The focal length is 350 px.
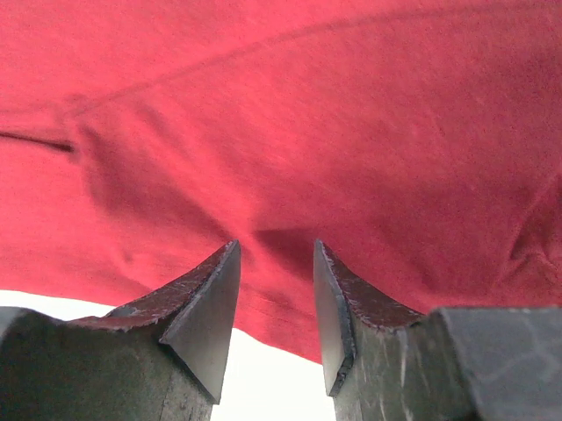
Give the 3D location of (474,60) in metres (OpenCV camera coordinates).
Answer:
(0.074, -0.059, 0.136)

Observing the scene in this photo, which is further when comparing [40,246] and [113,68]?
[40,246]

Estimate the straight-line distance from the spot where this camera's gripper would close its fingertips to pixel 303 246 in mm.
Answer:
32

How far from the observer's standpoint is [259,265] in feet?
0.617

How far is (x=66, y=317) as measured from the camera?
23.3 centimetres

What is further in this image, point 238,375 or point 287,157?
point 238,375

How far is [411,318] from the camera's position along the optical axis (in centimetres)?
6.9

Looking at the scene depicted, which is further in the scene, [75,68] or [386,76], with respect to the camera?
[75,68]

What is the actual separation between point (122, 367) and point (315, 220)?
127 millimetres

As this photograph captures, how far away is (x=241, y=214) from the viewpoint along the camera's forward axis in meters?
0.180

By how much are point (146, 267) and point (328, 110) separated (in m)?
0.139

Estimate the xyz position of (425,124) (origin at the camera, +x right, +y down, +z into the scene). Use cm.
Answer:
(5.9, -3.6, 14.8)

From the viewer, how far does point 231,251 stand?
132mm

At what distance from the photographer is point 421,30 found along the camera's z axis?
0.449 ft

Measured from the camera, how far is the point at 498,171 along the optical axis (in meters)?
0.147

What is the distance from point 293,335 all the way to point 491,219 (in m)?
0.120

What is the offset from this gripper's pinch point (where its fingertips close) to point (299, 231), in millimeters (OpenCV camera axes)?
(11, -7, 27)

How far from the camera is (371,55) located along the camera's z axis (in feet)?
0.471

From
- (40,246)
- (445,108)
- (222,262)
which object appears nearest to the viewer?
(222,262)

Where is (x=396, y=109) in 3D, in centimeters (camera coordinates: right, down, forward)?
(4.7, -4.3, 14.8)

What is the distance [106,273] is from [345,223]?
0.151m

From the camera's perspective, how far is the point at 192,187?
0.181m

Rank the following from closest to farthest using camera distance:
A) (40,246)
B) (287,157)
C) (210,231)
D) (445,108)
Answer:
(445,108), (287,157), (210,231), (40,246)

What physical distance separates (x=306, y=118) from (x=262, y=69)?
0.097 ft

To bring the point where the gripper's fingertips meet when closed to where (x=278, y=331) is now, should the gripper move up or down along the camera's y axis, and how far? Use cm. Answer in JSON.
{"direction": "down", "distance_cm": 5.3}

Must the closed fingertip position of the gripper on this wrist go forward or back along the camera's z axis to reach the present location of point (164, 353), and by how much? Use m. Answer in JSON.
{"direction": "back", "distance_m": 0.086}

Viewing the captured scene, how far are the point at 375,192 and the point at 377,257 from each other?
1.30 inches
